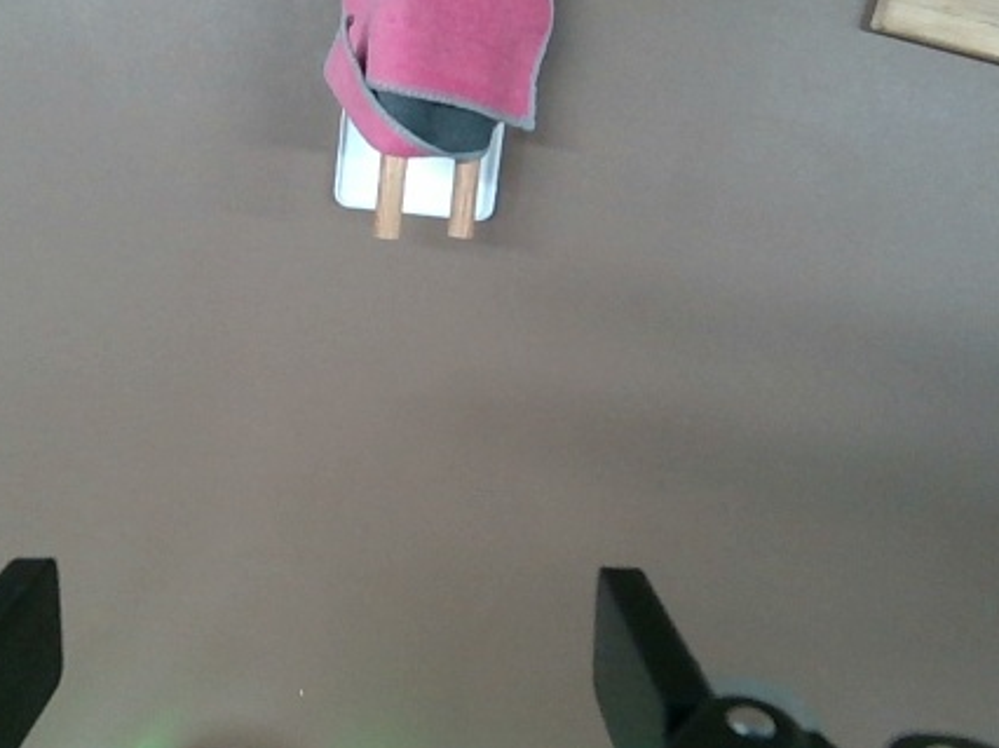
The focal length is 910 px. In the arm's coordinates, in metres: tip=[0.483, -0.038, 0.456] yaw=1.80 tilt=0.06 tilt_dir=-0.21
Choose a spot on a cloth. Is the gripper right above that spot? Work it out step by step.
Cloth: at (435, 59)
Going straight down, the gripper lands at: (391, 261)
Error right in the image ≈ 0.028 m
Error up in the image ≈ 0.123 m
Image right, in the arm's axes = (cos(yaw), sin(yaw)) = (cos(1.80), sin(1.80)) = (-0.227, 0.974)
Image up, in the arm's axes = (-sin(yaw), cos(yaw)) = (-0.974, -0.227)
Move = error right × image right + error up × image up = 0.028 × (-0.227, 0.974) + 0.123 × (-0.974, -0.227) = (-0.126, -0.001) m
Target = tip + move = (0.483, -0.038) + (-0.126, -0.001) = (0.357, -0.039) m
Distance to move = √((-0.126)² + (-0.001)²) = 0.126 m
Lined up (within 0.02 m)? 0.126 ≥ 0.02, so no
